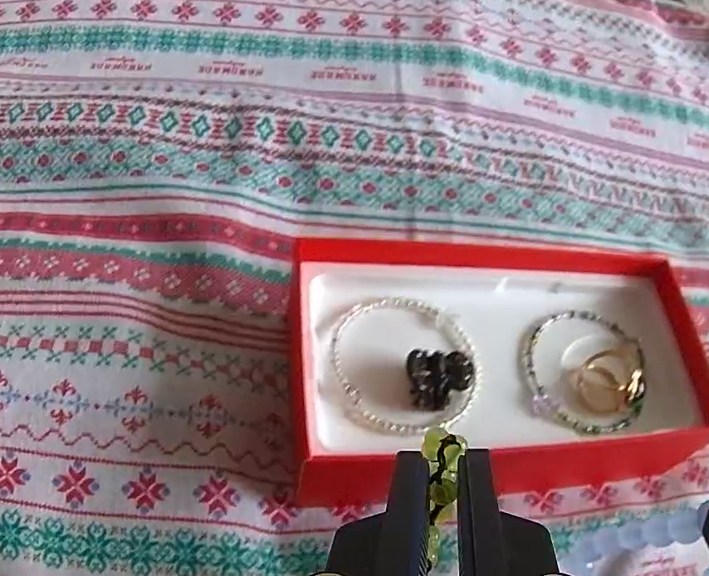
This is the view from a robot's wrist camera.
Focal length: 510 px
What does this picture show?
A gripper holds a string of green beads in front of an open red box with a white inside, which contains beaded bracelets, a small black object and gold-coloured jewellery, on a patterned cloth.
Need depth of the red box at [509, 469] from the camera. Measure in centimetres. No need to be exact. Answer in JSON.
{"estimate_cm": 22}
Estimate depth: the surface at [206, 568]. Measure in centimetres. No need to be exact. Answer in JSON.
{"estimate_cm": 21}
does the surface at [506, 466] sit further than 40 cm away from the lens
Answer in JSON.
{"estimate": false}
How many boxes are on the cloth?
There is one box on the cloth.
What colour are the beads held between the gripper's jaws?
Yellowish green.
